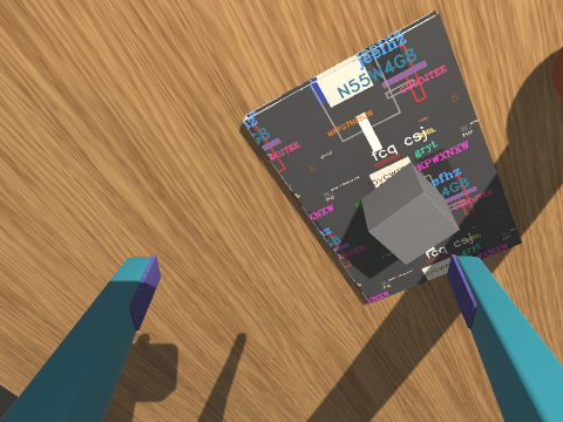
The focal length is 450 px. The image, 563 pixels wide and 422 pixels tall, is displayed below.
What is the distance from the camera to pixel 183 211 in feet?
1.03

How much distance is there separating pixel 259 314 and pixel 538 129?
0.25m

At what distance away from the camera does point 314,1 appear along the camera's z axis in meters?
0.24

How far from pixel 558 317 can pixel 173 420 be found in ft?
1.25

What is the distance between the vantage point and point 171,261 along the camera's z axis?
34.2cm

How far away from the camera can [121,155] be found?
0.29m

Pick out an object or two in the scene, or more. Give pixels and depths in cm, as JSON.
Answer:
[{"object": "book", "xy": [378, 137], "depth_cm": 26.9}, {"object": "block", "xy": [408, 215], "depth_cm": 25.8}]

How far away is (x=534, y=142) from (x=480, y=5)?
9.7 cm

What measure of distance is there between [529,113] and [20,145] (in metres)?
0.31

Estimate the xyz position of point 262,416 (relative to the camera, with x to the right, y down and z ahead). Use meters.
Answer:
(-0.019, 0.209, 0.462)

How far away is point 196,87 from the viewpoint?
264 millimetres

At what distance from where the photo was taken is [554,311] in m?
0.37

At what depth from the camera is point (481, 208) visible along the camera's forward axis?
297mm

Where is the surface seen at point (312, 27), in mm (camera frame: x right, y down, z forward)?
(17, -99, 243)

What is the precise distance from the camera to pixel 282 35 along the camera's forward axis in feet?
0.81
